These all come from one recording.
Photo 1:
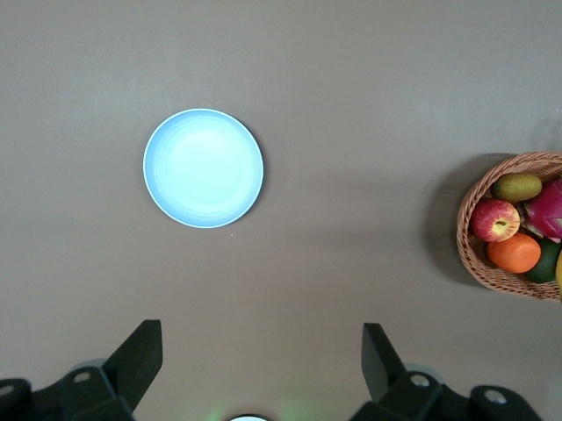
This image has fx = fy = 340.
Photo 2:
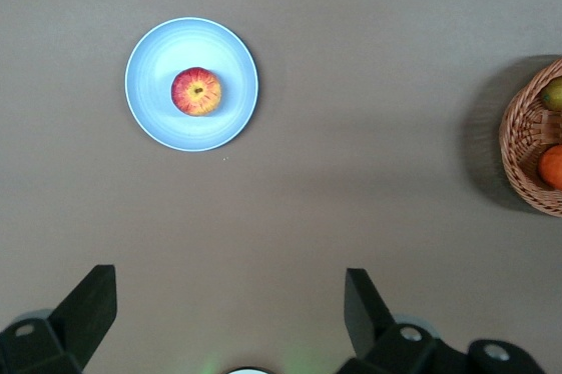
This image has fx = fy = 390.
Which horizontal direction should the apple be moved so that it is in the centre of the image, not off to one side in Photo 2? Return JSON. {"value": "right"}
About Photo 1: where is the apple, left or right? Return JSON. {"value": "right"}
